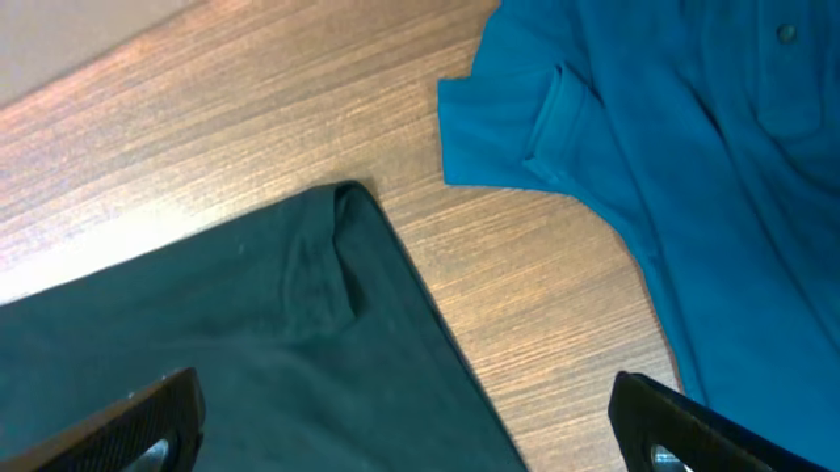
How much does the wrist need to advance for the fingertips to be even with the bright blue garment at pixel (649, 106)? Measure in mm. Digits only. 238
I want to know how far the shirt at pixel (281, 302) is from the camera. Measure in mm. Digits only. 333
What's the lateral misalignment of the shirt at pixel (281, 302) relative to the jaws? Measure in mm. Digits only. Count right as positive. -107
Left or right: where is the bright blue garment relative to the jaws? right
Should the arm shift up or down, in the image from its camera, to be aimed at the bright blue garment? up
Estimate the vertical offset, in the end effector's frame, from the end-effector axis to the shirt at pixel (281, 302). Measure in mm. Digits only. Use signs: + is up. -115
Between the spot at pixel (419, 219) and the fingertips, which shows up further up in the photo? the spot at pixel (419, 219)
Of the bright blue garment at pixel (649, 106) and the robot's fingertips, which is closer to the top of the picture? the bright blue garment at pixel (649, 106)
